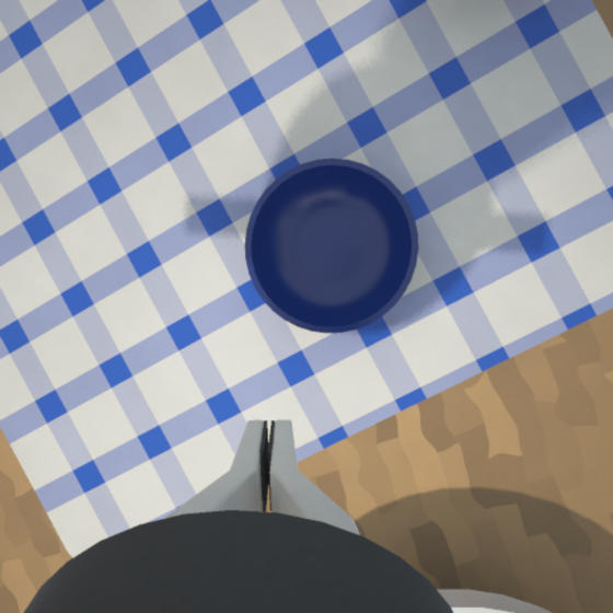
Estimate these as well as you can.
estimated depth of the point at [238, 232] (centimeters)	23.0
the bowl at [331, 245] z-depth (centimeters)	22.0
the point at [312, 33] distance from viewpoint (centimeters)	21.9
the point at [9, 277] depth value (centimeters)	24.7
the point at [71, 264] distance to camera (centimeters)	24.2
